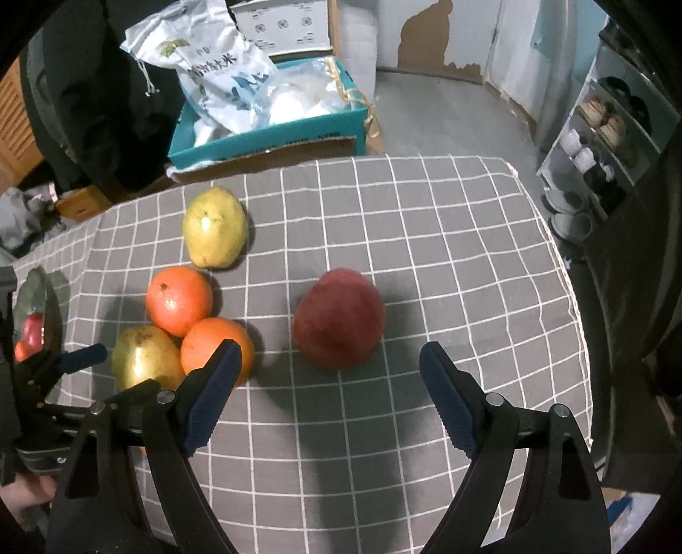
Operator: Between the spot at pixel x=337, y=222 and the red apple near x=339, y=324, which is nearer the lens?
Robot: The closer one is the red apple near x=339, y=324.
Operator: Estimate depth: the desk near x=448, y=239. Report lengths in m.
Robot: Close to 0.248 m.
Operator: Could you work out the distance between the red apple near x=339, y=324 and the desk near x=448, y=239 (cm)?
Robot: ~15.8 cm
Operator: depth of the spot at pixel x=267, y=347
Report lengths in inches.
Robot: About 8.8 in from the camera.
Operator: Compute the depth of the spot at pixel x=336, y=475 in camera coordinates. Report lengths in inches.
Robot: Approximately 6.5 in.
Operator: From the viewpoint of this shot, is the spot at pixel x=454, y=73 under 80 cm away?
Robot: No
